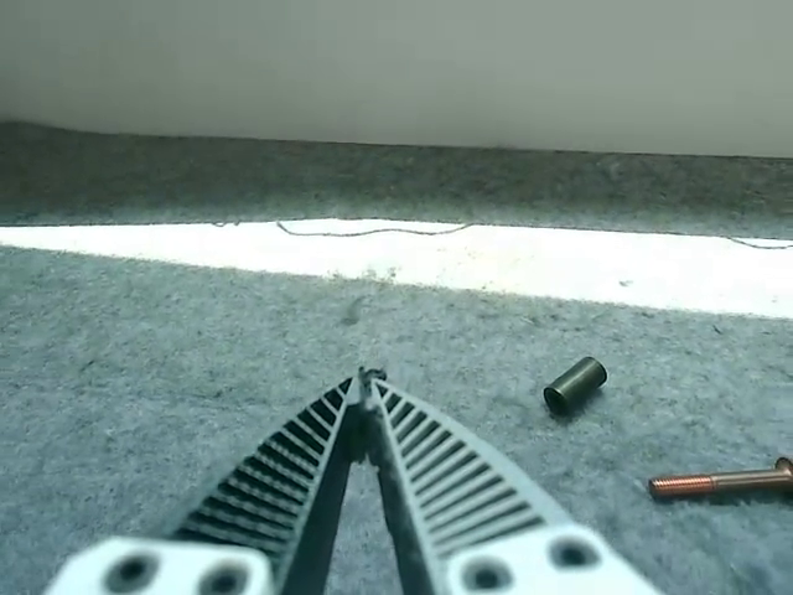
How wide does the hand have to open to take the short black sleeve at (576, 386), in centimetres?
1.7cm
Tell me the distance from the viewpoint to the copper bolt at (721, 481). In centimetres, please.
It's roughly 27.2cm from the lens.
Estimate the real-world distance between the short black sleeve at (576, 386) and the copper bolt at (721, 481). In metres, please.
About 0.080m, straight-line.
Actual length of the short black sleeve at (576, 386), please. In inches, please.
close to 1.5in
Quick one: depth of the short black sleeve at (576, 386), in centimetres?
I'd estimate 30.6cm.
